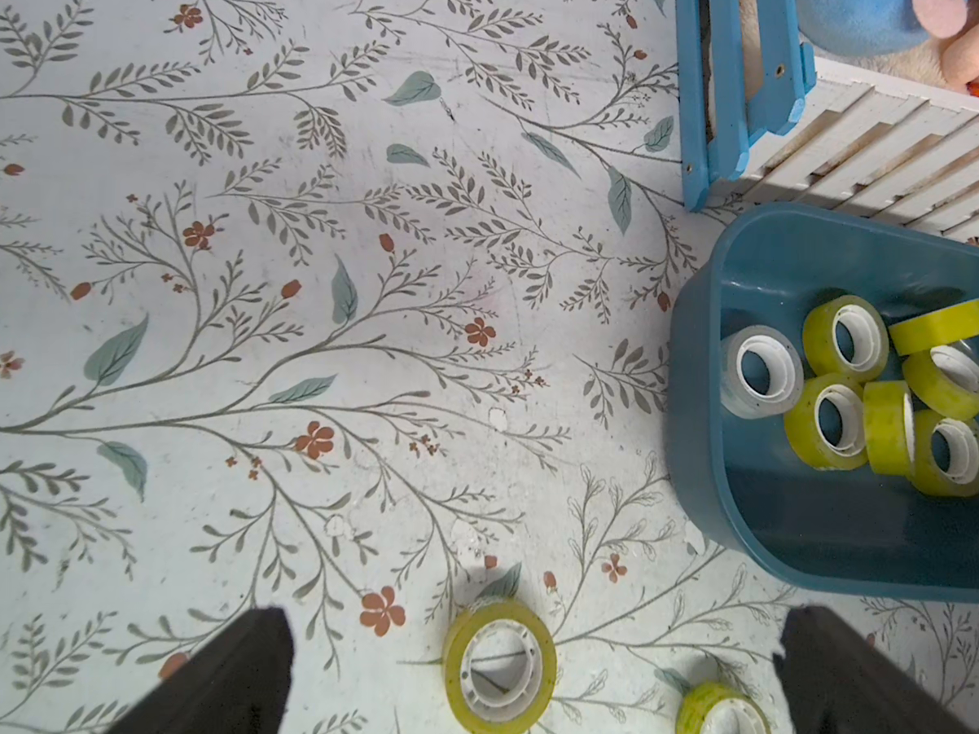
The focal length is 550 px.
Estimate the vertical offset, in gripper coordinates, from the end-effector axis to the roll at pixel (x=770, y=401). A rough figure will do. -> 3 inches down.
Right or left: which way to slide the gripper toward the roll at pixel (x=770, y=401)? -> Right.
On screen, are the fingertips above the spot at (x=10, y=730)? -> Yes.
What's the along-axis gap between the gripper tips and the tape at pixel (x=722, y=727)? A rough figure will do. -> ~4 inches.
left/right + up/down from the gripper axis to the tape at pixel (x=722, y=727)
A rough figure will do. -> 3 inches right, 7 inches down.
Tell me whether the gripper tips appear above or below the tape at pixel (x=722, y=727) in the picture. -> Above.
